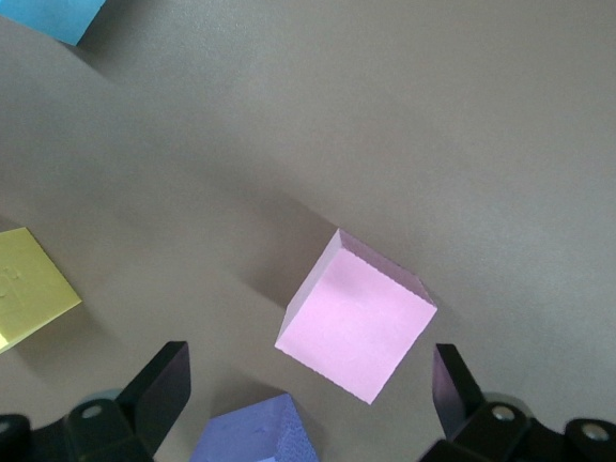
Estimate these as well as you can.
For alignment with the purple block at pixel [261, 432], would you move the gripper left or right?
left
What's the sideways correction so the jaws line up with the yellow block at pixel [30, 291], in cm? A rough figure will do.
17 cm to the left
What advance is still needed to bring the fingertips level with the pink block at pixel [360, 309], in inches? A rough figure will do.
2 in
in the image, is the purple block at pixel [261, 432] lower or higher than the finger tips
lower
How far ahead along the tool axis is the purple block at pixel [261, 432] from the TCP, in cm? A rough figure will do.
8 cm
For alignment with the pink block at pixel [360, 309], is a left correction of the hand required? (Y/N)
N
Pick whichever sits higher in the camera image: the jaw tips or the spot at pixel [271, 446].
the jaw tips
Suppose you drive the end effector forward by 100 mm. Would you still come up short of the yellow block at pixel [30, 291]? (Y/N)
N
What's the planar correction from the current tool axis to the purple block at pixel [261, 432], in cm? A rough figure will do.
4 cm to the left and 8 cm down
